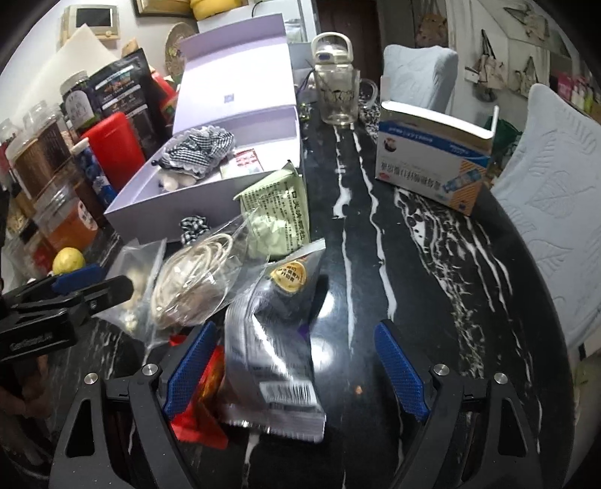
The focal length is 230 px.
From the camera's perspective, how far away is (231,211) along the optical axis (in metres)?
0.198

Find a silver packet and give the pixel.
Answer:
[274,338]

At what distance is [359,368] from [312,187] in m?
0.191

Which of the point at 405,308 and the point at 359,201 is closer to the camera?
the point at 405,308

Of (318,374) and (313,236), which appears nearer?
(318,374)

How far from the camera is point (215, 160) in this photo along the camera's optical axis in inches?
11.61

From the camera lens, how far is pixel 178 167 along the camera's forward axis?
26.2 cm

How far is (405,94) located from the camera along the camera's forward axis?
502mm

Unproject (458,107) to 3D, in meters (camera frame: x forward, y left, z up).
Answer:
(1.242, -1.322, 1.209)

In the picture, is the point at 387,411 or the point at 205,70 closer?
the point at 387,411

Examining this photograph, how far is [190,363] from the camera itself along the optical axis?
0.257 feet

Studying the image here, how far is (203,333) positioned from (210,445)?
0.067 m

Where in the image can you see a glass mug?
(338, 98)

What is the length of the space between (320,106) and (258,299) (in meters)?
0.405

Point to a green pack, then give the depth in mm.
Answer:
[278,214], 168 mm

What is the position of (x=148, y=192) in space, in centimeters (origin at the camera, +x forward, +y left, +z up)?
(27.2, 20.9, 9.1)

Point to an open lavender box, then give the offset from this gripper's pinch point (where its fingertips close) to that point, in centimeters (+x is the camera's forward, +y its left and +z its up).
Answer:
[169, 210], offset (6.4, 12.1, 8.0)

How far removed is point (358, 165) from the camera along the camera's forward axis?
271mm

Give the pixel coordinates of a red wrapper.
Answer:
[195,421]

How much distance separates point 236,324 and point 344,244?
0.122 meters

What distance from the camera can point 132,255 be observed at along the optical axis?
0.533 feet

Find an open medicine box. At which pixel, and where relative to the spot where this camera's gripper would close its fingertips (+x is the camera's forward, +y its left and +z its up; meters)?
[431,165], offset (0.058, -0.133, 0.125)

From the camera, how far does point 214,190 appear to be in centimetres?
18.0
